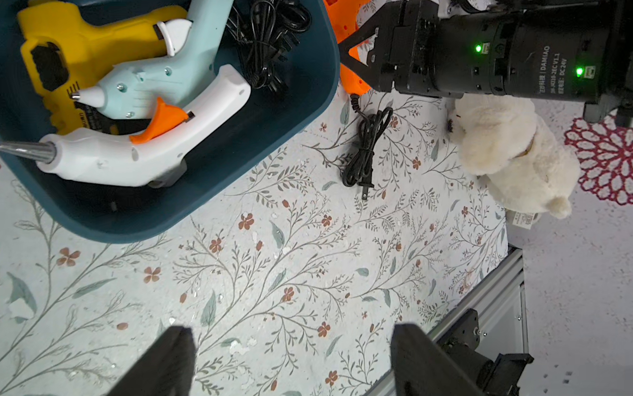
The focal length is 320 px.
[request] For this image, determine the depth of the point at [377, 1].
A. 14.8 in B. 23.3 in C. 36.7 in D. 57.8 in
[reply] A.
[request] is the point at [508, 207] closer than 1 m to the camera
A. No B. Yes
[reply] B.
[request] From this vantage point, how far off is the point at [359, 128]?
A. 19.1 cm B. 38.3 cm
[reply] B.
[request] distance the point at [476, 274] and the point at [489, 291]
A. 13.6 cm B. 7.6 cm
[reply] B.
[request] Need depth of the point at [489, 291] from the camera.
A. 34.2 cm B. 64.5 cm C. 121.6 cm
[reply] B.
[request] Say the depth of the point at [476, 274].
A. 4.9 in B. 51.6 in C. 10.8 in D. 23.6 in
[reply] D.
